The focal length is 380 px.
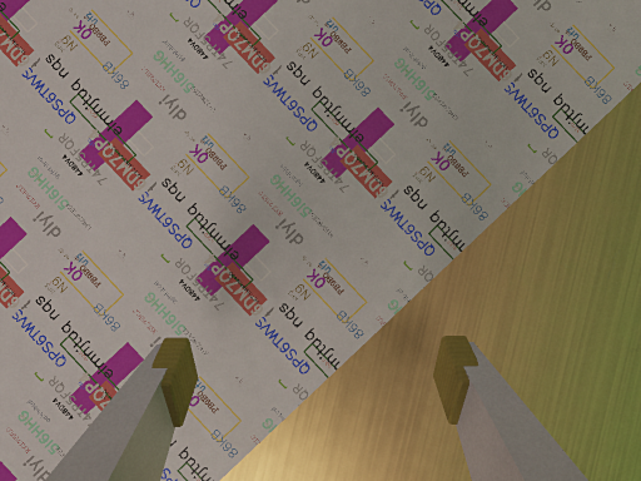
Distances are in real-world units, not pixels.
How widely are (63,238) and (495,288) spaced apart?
0.475 ft

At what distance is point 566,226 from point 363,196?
2.70 inches

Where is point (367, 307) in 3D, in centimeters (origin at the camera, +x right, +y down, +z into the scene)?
(1.6, 2.2, 12.6)

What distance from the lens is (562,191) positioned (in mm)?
126

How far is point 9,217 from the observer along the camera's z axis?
0.126m

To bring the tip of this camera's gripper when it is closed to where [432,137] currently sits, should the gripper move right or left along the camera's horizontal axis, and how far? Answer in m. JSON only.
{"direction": "right", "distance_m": 0.039}

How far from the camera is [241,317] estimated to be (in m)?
0.126

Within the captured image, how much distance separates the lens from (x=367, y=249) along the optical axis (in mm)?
126

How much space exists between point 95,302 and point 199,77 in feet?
0.271

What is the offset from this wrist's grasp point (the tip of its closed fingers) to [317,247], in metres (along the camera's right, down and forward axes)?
(0.000, -0.031, 0.020)

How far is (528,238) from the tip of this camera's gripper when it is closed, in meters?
0.081

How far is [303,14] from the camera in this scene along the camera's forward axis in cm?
12.7

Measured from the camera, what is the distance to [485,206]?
0.126m

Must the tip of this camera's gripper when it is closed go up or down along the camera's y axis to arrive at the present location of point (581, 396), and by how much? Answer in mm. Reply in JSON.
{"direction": "down", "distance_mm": 19}

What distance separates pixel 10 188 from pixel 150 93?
56 mm

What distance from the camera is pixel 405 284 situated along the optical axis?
12.6cm

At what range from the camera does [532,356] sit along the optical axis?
12.6cm

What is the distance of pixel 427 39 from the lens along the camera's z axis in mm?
127

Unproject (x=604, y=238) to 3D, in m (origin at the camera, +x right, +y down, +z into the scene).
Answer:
(0.095, -0.001, 0.126)

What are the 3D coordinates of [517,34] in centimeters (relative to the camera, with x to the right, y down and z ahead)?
(6.6, -6.9, 12.7)

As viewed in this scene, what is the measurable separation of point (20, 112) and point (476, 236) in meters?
0.158

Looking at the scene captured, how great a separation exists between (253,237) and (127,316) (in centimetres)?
4.9
